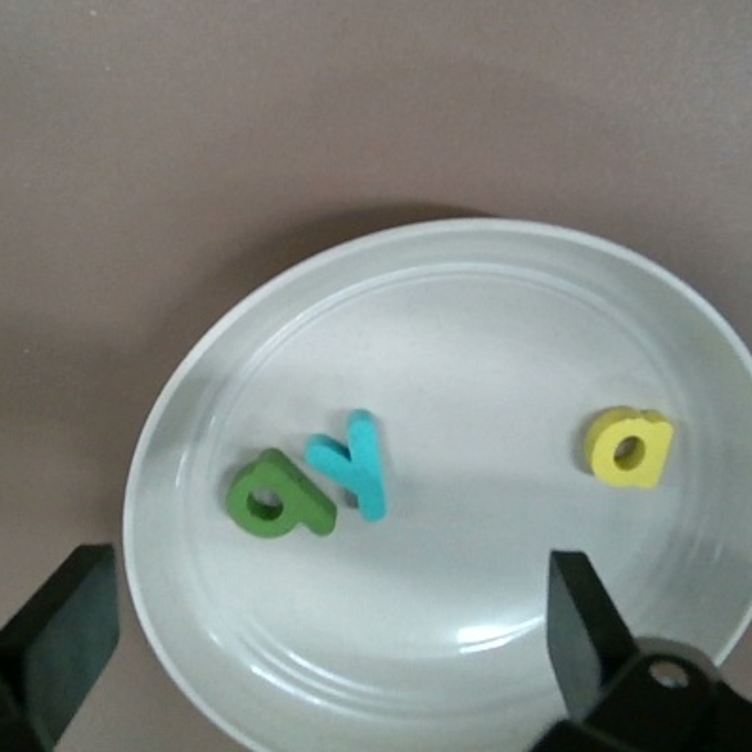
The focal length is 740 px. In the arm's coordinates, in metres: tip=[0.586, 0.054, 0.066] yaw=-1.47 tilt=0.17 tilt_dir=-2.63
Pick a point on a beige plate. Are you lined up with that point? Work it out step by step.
Beige plate: pixel (722, 393)
Spot straight below the gripper: (335, 442)
Gap right in the picture ≈ 0.116 m
Gap up in the picture ≈ 0.014 m
Picture right, in the arm's axes = (cos(yaw), sin(yaw)) = (cos(-1.47), sin(-1.47)) = (0.101, -0.995)
Picture up, in the arm's axes = (-sin(yaw), cos(yaw)) = (0.995, 0.101)
Move = gap right * picture right + gap up * picture up = 0.116 * (0.101, -0.995) + 0.014 * (0.995, 0.101) = (0.026, -0.114) m
Target = tip + move = (0.586, 0.054) + (0.026, -0.114) = (0.612, -0.060) m
Distance to move = sqrt(0.026^2 + (-0.114)^2) = 0.117 m
Lined up (within 0.02 m)? 0.117 >= 0.02, so no
